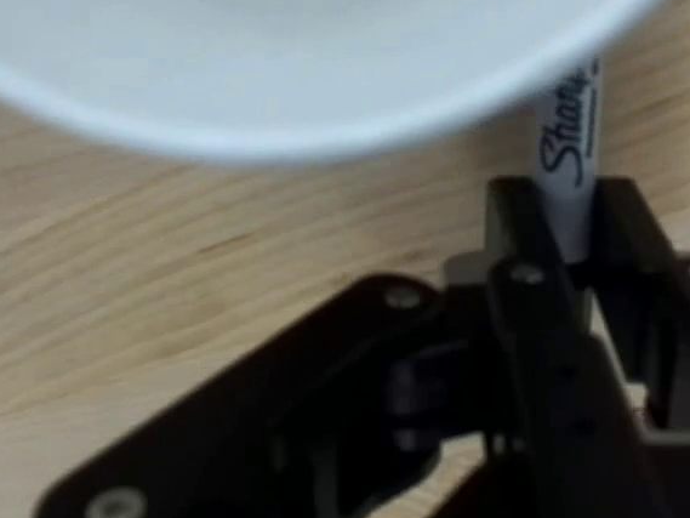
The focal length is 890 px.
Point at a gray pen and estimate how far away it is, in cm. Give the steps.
Position in the image: (570, 107)
Endpoints: (535, 159), (597, 161)
Size in the image = sqrt((597 - 535)^2 + (161 - 159)^2) = 62 px
Real size ≈ 1.1 cm
Depth = focal length * real size / size in the image = 890 * 1.1 / 62 = 15.8 cm
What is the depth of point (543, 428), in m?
0.088
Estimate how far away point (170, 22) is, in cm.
9.2
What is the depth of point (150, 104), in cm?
7.4
